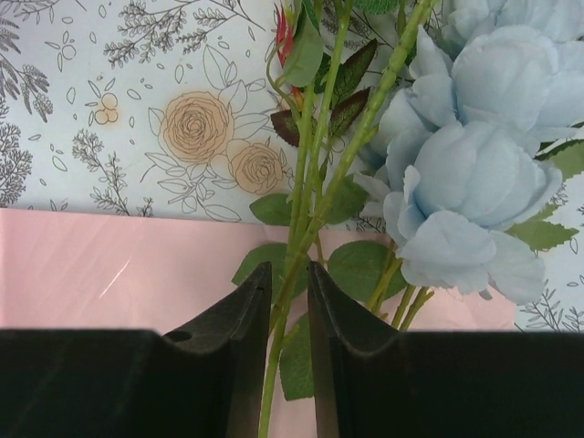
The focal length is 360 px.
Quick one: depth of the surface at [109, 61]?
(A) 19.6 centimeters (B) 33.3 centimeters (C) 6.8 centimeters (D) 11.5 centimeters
A
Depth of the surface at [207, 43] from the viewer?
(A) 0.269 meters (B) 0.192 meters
B
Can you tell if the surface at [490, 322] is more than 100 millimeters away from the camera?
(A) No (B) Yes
B
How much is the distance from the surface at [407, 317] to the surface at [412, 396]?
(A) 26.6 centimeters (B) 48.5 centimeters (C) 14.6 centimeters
C
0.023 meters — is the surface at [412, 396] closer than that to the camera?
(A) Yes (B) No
B
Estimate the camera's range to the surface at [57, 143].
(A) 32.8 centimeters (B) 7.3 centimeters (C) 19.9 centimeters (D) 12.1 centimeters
C
